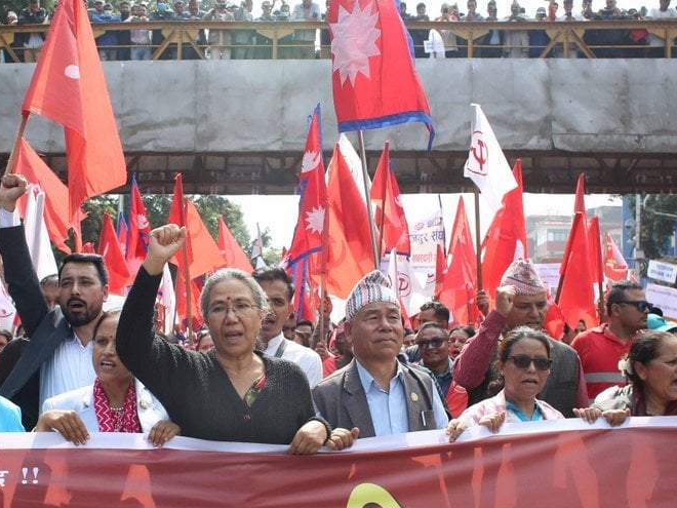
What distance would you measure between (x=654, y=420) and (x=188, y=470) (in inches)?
64.5

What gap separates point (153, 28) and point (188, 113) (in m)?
1.52

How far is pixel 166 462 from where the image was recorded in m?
3.58

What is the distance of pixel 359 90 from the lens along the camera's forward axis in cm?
554

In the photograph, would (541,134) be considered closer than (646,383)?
No

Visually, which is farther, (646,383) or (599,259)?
(599,259)

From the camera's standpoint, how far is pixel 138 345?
128 inches

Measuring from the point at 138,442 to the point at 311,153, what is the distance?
5.50m

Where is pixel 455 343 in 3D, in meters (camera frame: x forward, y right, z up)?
(7.78, 0.81, -0.62)

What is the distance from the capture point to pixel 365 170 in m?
5.24

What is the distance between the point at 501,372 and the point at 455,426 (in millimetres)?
624

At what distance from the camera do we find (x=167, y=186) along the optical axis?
21796 mm

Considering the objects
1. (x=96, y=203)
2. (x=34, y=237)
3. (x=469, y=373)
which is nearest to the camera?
(x=469, y=373)

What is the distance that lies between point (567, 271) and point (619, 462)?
488 cm

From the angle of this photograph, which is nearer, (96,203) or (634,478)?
(634,478)

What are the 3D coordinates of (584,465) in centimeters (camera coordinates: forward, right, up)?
(383, 83, -71)

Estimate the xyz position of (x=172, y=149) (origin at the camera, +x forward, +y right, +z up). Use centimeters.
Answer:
(1824, -273, 173)

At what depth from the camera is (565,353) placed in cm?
497

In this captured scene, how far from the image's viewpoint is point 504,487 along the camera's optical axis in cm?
375

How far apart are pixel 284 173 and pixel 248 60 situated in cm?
300

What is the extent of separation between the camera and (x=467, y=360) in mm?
4932

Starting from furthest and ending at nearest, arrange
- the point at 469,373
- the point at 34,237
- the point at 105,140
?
the point at 34,237
the point at 105,140
the point at 469,373

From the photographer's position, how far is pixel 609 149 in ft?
61.0
